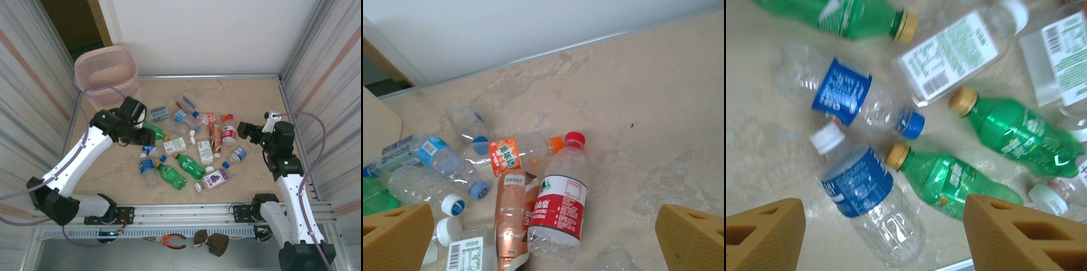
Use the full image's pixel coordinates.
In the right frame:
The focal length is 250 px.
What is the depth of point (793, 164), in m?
0.283
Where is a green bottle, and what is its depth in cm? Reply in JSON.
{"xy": [952, 181], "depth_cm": 25.4}
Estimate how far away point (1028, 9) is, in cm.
30.4
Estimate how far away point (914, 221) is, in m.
0.259
